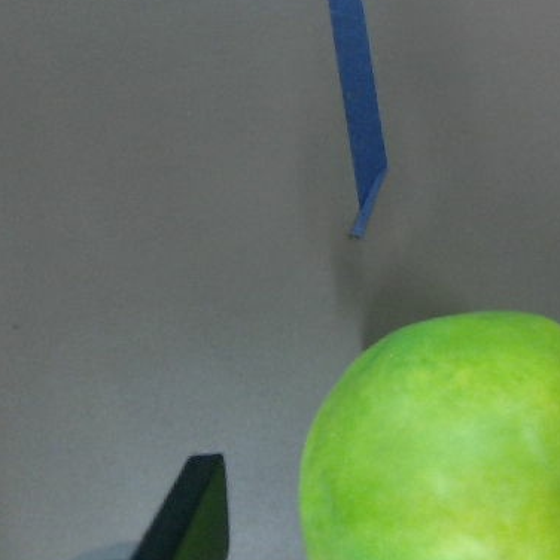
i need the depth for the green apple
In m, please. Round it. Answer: The range from the camera to the green apple is 0.14 meters.
